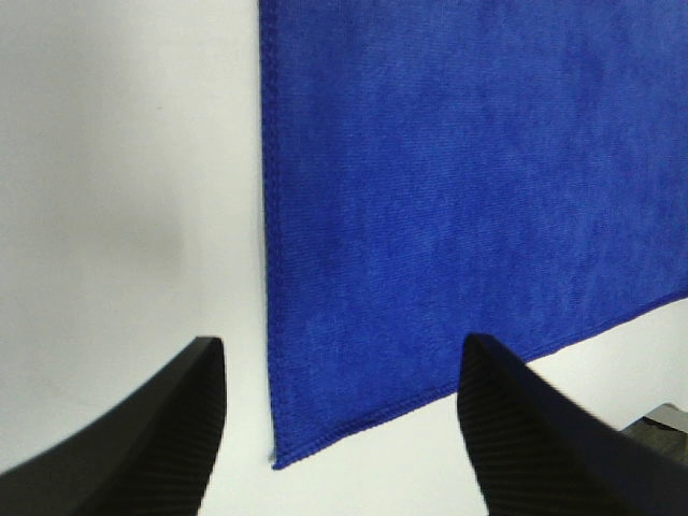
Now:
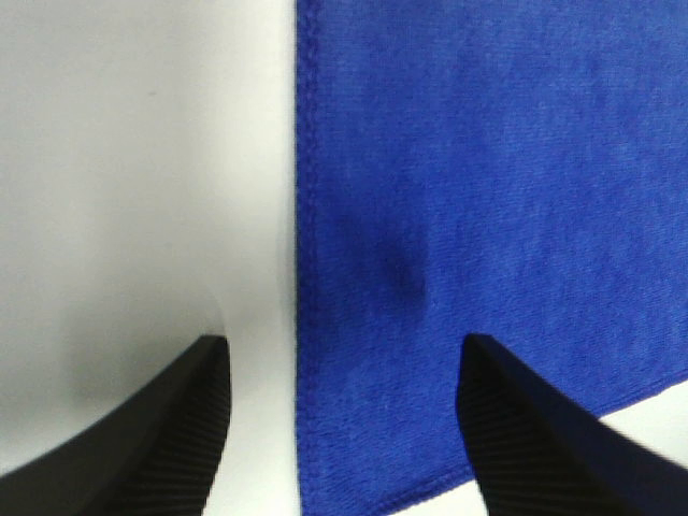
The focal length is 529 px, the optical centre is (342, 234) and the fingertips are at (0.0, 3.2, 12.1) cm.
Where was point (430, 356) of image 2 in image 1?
[369, 312]
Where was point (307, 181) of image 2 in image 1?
[272, 174]
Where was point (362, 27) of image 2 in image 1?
[308, 64]
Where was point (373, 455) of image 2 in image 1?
[328, 389]
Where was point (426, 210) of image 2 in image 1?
[361, 198]
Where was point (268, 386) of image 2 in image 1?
[245, 329]
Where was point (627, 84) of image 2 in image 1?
[509, 107]
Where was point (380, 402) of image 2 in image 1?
[332, 347]
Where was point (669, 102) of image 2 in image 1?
[544, 121]
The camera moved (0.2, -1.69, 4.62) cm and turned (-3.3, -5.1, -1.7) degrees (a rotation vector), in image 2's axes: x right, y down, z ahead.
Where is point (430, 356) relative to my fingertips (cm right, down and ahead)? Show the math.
Match in image 1: (369, 312)
Lens distortion: small
With the camera's turn undone = (369, 312) rotated by (3.3, 5.1, 1.7) degrees = (414, 283)
Disparity in y = 283 - 356 = -73 px
Pixels from centre = 283 - 234 = 49 px
Depth = (focal length * move down - pixels from centre * move ahead) / disparity = (529 * (-1.69) - 49 * 4.62) / (-73) = (-894.01 - 226.38) / (-73) = -1120.39 / (-73) = 15.3 cm
Right of the camera = (x - centre x) * depth / focal length = (430 - 342) * 15.3 / 529 = 2.5 cm
Down from the camera = (y - centre y) * depth / focal length = (356 - 234) * 15.3 / 529 = 3.5 cm
Offset = (right, down, depth) - fingertips = (2.5, 3.5, 15.3) - (0.0, 3.2, 12.1) = (2.5, 0.3, 3.2) cm
Between the fingers? no
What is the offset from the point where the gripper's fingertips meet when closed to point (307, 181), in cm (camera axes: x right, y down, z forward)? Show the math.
Match in image 1: (272, 174)
Lens distortion: small
With the camera's turn undone = (272, 174) rotated by (3.3, 5.1, 1.7) degrees = (321, 142)
Disparity in y = 142 - 181 = -39 px
Pixels from centre = 142 - 234 = -92 px
Depth = (focal length * move down - pixels from centre * move ahead) / disparity = (529 * (-1.69) - (-92) * 4.62) / (-39) = (-894.01 - (-425.04)) / (-39) = -468.97 / (-39) = 12.0 cm
Right of the camera = (x - centre x) * depth / focal length = (307 - 342) * 12.0 / 529 = -0.8 cm
Down from the camera = (y - centre y) * depth / focal length = (181 - 234) * 12.0 / 529 = -1.2 cm
Offset = (right, down, depth) - fingertips = (-0.8, -1.2, 12.0) - (0.0, 3.2, 12.1) = (-0.8, -4.4, -0.1) cm
Between the fingers? no
